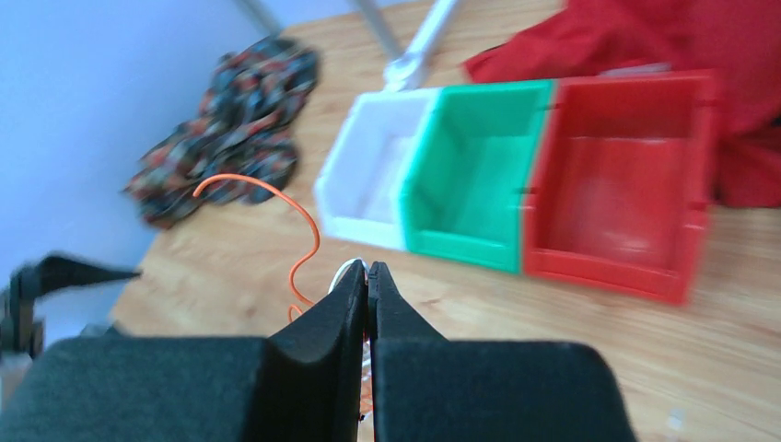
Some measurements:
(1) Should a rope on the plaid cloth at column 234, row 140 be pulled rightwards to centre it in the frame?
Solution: yes
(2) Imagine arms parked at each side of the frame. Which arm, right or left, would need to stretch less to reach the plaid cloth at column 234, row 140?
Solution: left
